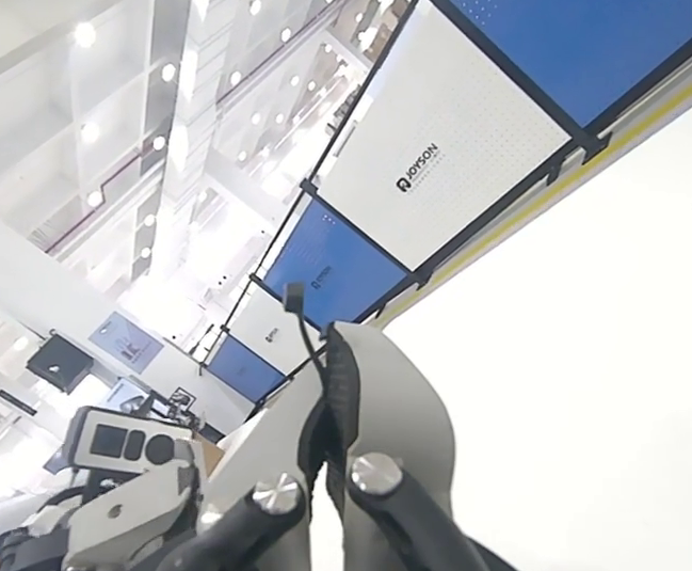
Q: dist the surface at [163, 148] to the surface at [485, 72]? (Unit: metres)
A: about 6.86 metres
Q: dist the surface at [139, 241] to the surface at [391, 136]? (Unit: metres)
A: about 6.40 metres
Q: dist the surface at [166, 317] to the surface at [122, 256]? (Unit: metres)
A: about 1.25 metres
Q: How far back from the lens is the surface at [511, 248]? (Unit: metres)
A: about 0.56 metres
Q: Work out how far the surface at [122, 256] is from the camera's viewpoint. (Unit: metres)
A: about 7.87 metres
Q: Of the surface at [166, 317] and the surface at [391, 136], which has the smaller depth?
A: the surface at [391, 136]
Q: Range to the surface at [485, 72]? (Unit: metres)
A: about 2.34 metres
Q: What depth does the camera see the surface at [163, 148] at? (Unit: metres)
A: about 8.11 metres
